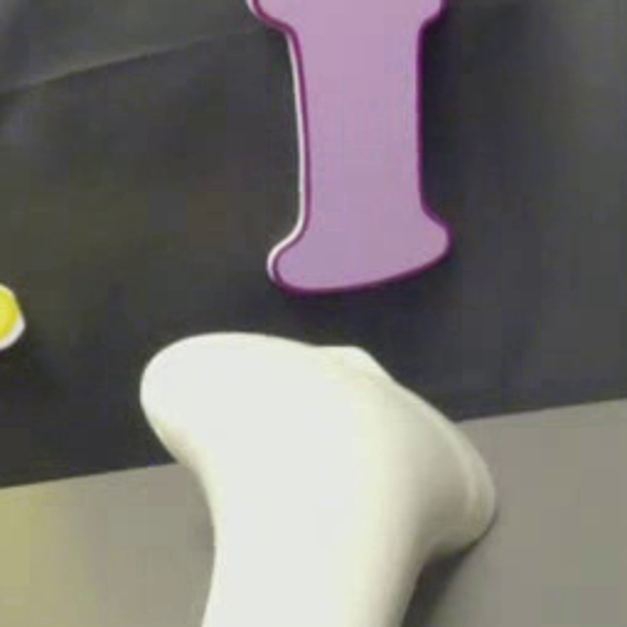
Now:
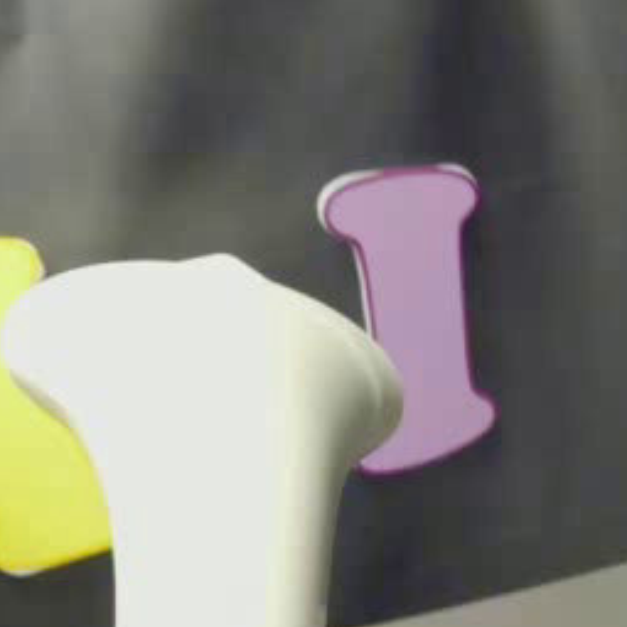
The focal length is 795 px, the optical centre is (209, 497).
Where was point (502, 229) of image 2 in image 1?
[471, 47]
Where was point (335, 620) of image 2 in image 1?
hidden
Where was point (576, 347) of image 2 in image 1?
[545, 174]
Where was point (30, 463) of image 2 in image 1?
out of view
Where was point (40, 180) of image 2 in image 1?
out of view
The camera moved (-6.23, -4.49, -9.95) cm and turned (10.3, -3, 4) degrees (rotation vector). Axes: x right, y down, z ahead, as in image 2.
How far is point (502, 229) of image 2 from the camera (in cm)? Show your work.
Same point in image 1: (471, 47)
Lens distortion: too large to triangulate
Depth ≈ 58.5 cm
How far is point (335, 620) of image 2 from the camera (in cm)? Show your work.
Same point in image 1: hidden, so can't triangulate
Depth ≈ 69.6 cm
